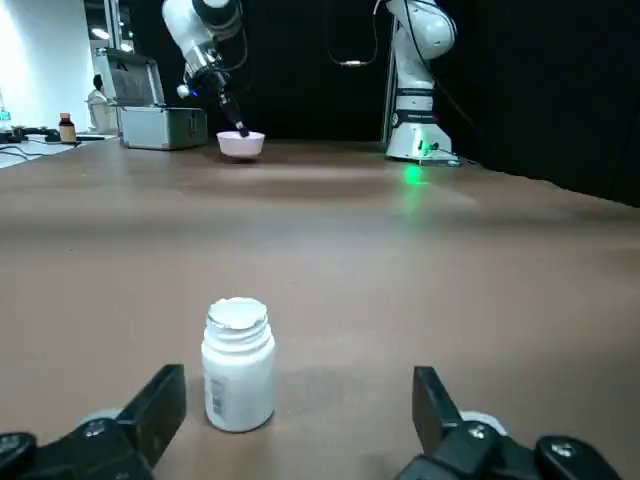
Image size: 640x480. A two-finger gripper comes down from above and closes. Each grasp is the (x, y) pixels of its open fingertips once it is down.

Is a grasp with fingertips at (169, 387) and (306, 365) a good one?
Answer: Yes

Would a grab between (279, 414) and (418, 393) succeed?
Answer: No

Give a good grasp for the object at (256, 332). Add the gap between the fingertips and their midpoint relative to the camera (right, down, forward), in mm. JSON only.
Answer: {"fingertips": [[179, 375], [297, 364]], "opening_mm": 56, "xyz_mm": [-39, 59, 185]}

